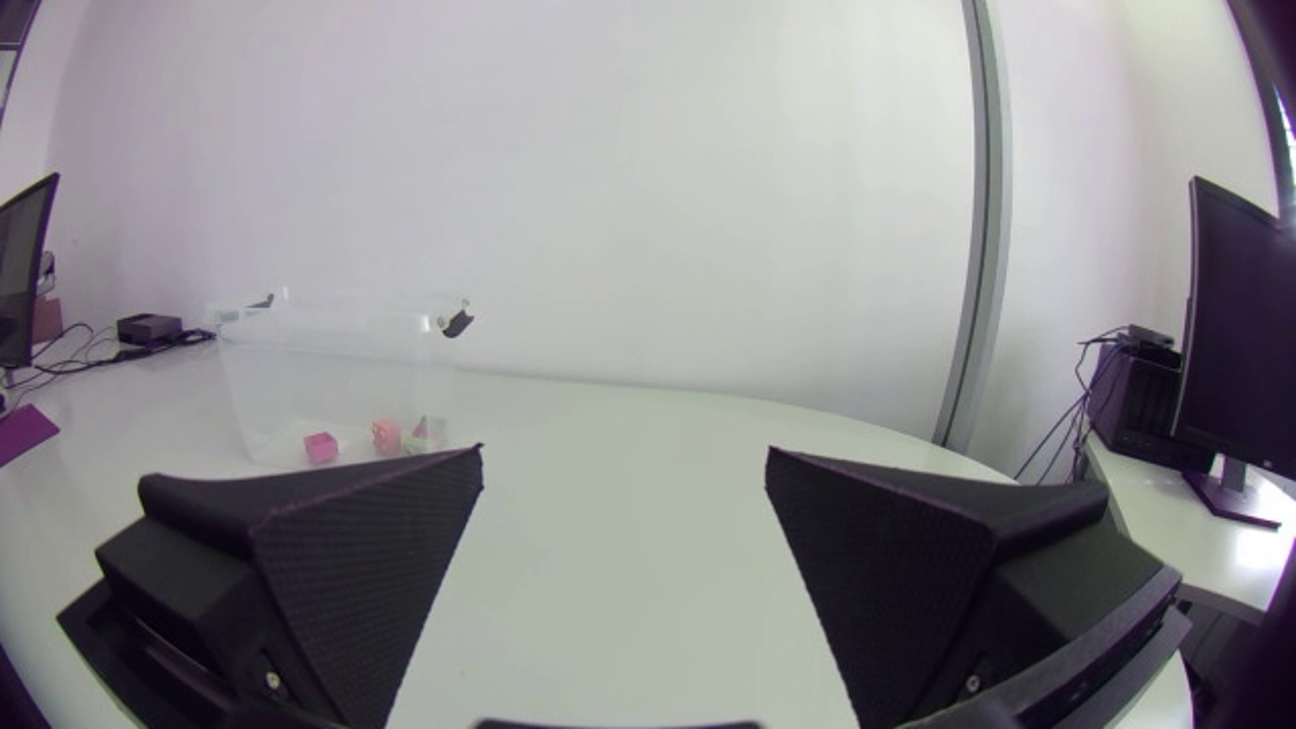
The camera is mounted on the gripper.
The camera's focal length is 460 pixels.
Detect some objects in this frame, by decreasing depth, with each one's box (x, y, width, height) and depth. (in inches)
1. small pink toy: [371, 419, 32, 37]; 15.5 in
2. small pink toy: [304, 431, 34, 35]; 15.2 in
3. clear plastic bin: [219, 290, 247, 180]; 14.3 in

